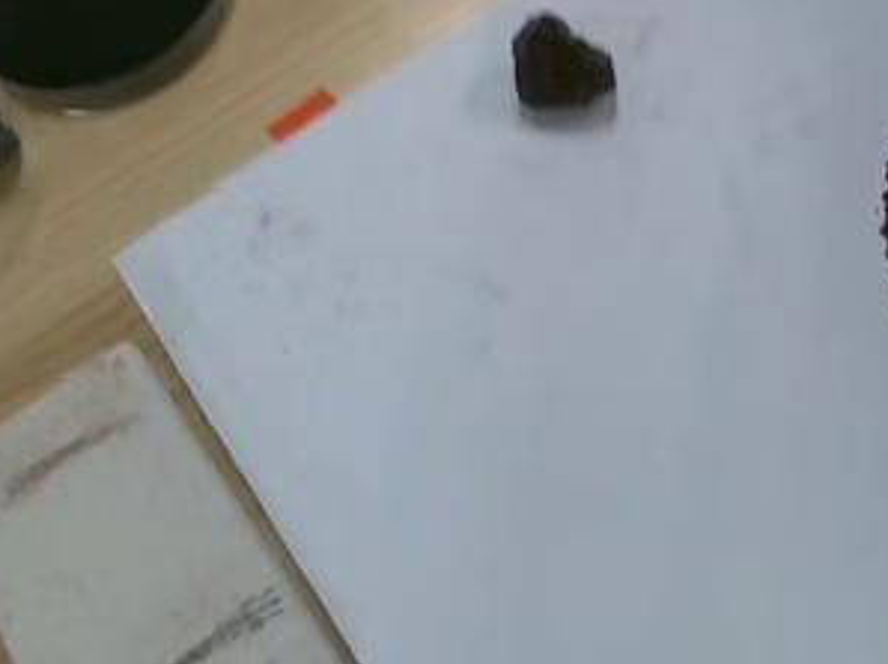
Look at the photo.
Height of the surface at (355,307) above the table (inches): 0.0
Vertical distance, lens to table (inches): 11.1
